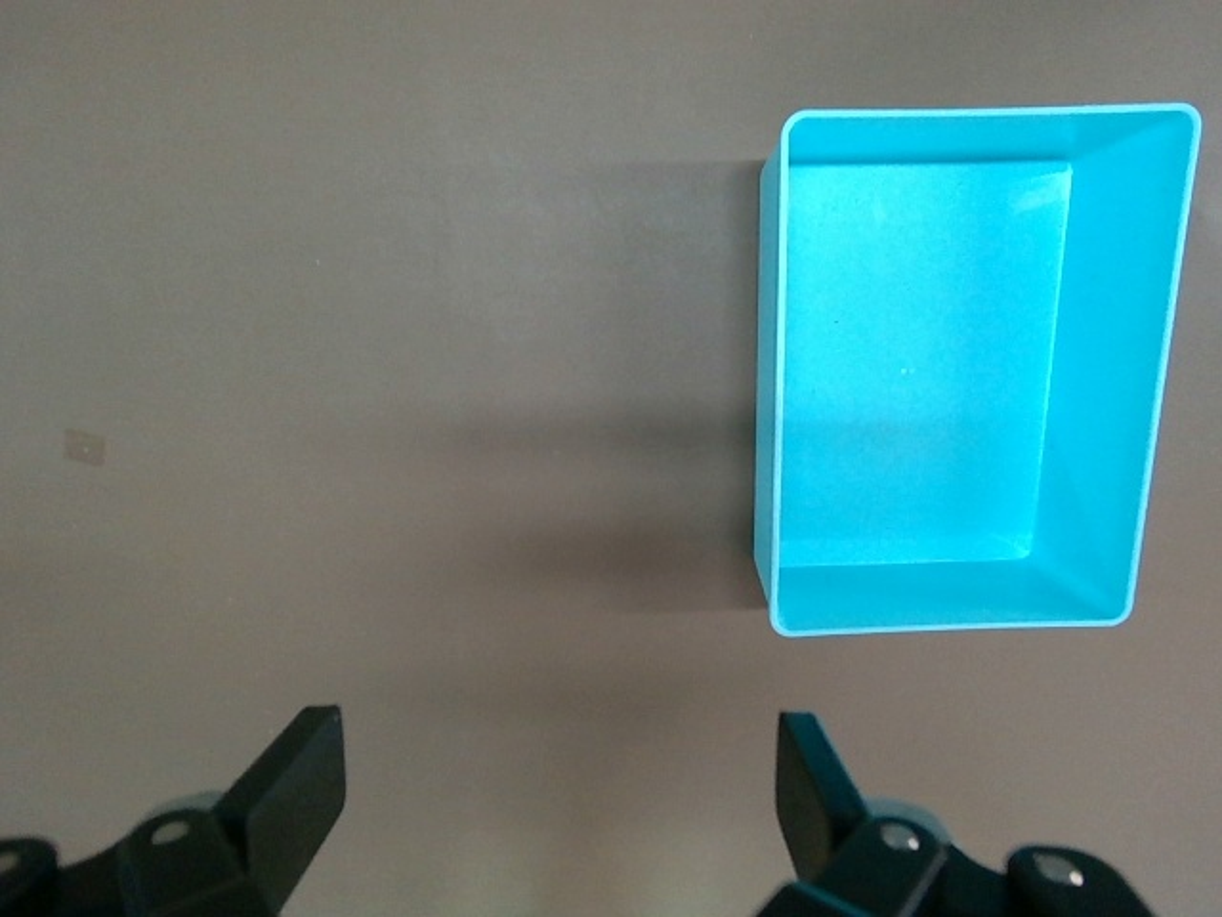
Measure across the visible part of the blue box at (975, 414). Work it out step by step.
Real span ≈ 31.8 cm
Edges: (972, 626), (981, 111)
Apparent span = √((981 - 972)² + (626 - 111)²) = 515 px
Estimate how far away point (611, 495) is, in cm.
56.1
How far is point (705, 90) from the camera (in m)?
0.501
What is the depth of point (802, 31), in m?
0.494
